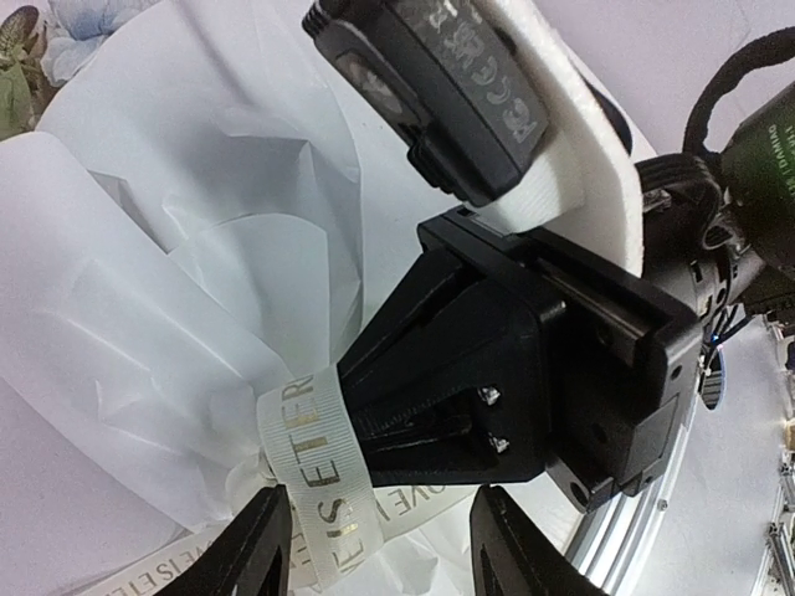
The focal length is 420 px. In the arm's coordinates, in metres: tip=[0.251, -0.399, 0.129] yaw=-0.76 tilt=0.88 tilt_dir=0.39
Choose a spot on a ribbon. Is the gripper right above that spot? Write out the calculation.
Ribbon: pixel (318, 457)
Spot straight below the gripper: (371, 498)
Error right in the image ~ -0.015 m
Error up in the image ~ 0.011 m
Image right, in the arm's axes = (cos(yaw), sin(yaw)) = (cos(-0.76), sin(-0.76)) = (0.725, -0.689)
Image up, in the arm's axes = (-sin(yaw), cos(yaw)) = (0.689, 0.725)
Move = error right * image right + error up * image up = -0.015 * (0.725, -0.689) + 0.011 * (0.689, 0.725) = (-0.003, 0.018) m
Goal = tip + move = (0.251, -0.399) + (-0.003, 0.018) = (0.248, -0.381) m
Distance to move = sqrt((-0.003)**2 + 0.018**2) = 0.018 m
Lined up (within 0.02 m)? 0.018 < 0.02, so yes
